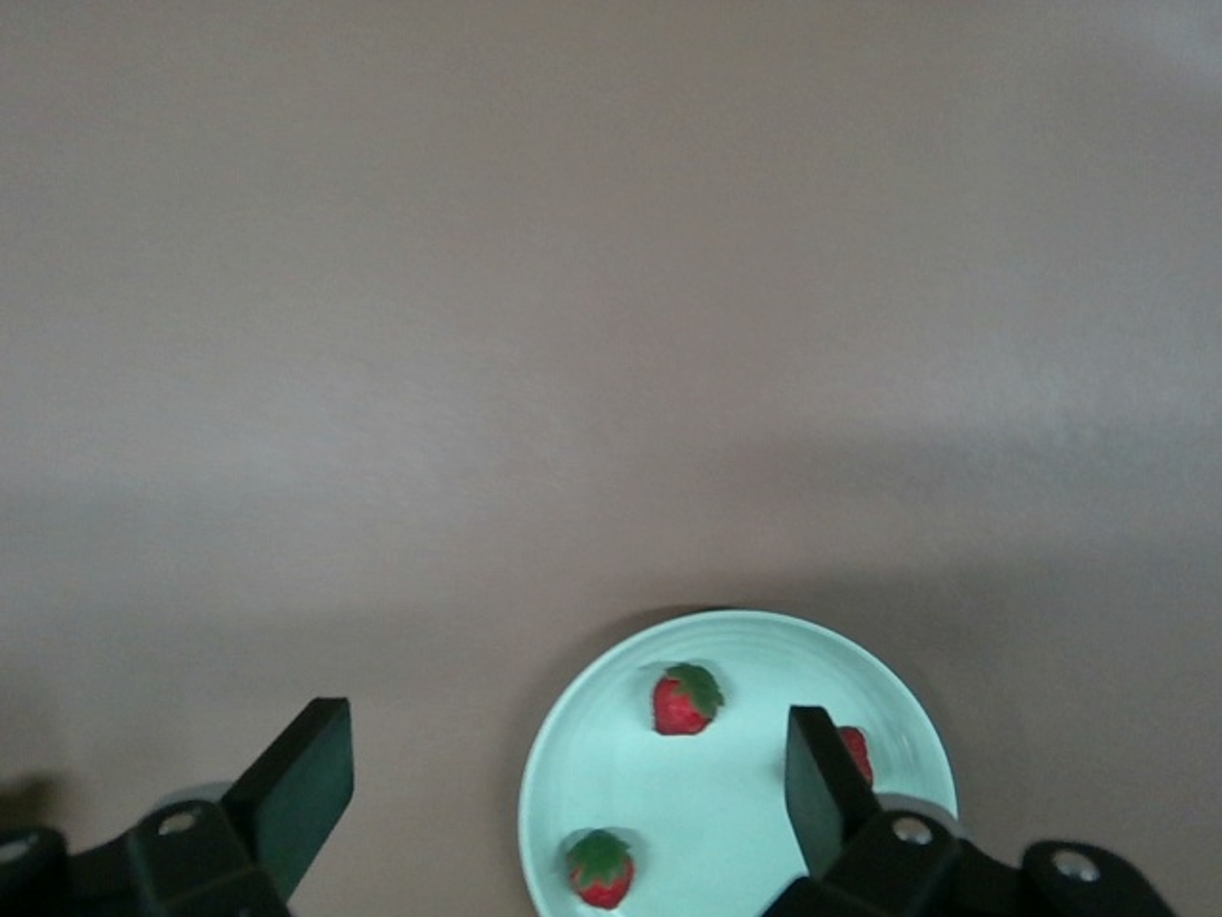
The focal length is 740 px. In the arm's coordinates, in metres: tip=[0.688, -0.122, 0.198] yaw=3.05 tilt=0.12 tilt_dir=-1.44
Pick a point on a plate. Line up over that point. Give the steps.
Plate: at (631, 765)
Going straight down, the gripper lands at: (608, 604)
Gap right in the picture ≈ 0.010 m
Gap up in the picture ≈ -0.078 m
Picture right, in the arm's axes = (cos(yaw), sin(yaw)) = (cos(3.05), sin(3.05)) = (-0.996, 0.091)
Picture up, in the arm's axes = (-sin(yaw), cos(yaw)) = (-0.091, -0.996)
Move = gap right * picture right + gap up * picture up = 0.010 * (-0.996, 0.091) + (-0.078) * (-0.091, -0.996) = (-0.003, 0.079) m
Target = tip + move = (0.688, -0.122) + (-0.003, 0.079) = (0.685, -0.043) m
Distance to move = sqrt((-0.003)^2 + 0.079^2) = 0.079 m
Already lined up (within 0.02 m)? 0.079 >= 0.02, so no
